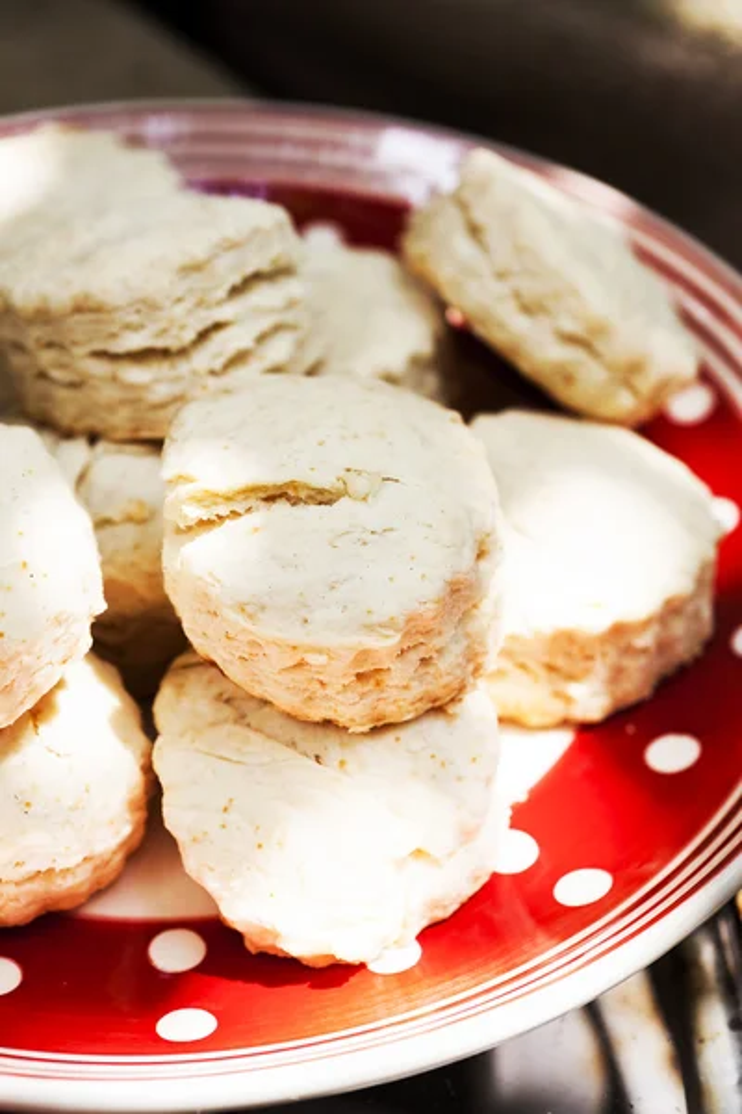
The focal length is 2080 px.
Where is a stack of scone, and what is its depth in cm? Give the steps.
Location: (332, 661)
Opposite edges: (321, 377), (338, 957)
Apparent size = √((338 − 321)² + (957 − 377)²) = 580 px
Real size ≈ 10.4 cm
Distance from the camera = focal length × real size ÷ apparent size = 2080 × 10.4 ÷ 580 = 37.3 cm
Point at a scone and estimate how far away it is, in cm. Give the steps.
Location: (334, 546)
Opposite edges: (208, 401), (457, 695)
Apparent size = √((457 − 208)² + (695 − 401)²) = 385 px
Real size ≈ 6.9 cm
Distance from the camera = focal length × real size ÷ apparent size = 2080 × 6.9 ÷ 385 = 37.3 cm
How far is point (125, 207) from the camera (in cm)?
42.5
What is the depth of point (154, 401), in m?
0.412
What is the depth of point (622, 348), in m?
0.437
